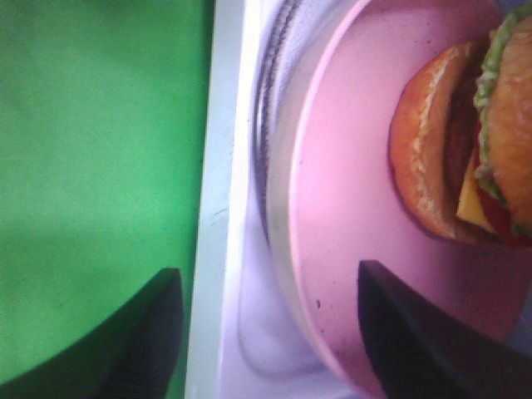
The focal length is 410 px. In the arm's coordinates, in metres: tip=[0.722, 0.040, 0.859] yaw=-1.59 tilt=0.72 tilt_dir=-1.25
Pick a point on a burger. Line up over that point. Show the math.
Burger: at (460, 128)
Where the gripper would land: (126, 226)
Error right in the picture: about 0.129 m
Error up in the picture: about 0.046 m
Picture right, in the arm's axes = (cos(yaw), sin(yaw)) = (cos(-1.59), sin(-1.59)) = (-0.019, -1.000)
Picture up, in the arm's axes = (-sin(yaw), cos(yaw)) = (1.000, -0.019)
Move = error right * picture right + error up * picture up = 0.129 * (-0.019, -1.000) + 0.046 * (1.000, -0.019) = (0.044, -0.130) m
Target = tip + move = (0.722, 0.040) + (0.044, -0.130) = (0.766, -0.090) m
Length of the move = sqrt(0.044^2 + (-0.130)^2) = 0.137 m
Lined up before moving (within 0.02 m)? 0.137 >= 0.02, so no
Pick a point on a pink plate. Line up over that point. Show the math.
Pink plate: at (337, 215)
Where the gripper would land: (126, 226)
Error right in the picture: about 0.081 m
Error up in the picture: about 0.005 m
Picture right, in the arm's axes = (cos(yaw), sin(yaw)) = (cos(-1.59), sin(-1.59)) = (-0.019, -1.000)
Picture up, in the arm's axes = (-sin(yaw), cos(yaw)) = (1.000, -0.019)
Move = error right * picture right + error up * picture up = 0.081 * (-0.019, -1.000) + 0.005 * (1.000, -0.019) = (0.003, -0.081) m
Target = tip + move = (0.722, 0.040) + (0.003, -0.081) = (0.725, -0.041) m
Length of the move = sqrt(0.003^2 + (-0.081)^2) = 0.081 m
Lined up before moving (within 0.02 m)? 0.081 >= 0.02, so no
